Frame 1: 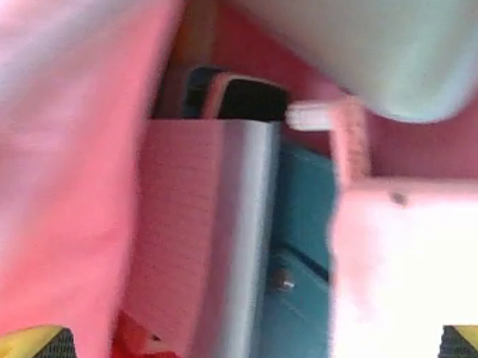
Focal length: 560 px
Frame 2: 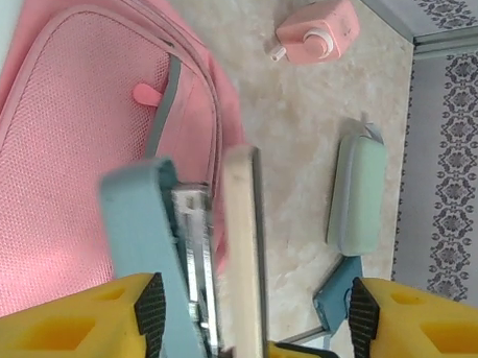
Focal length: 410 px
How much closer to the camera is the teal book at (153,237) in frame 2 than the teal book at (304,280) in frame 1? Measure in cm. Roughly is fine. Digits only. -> 4
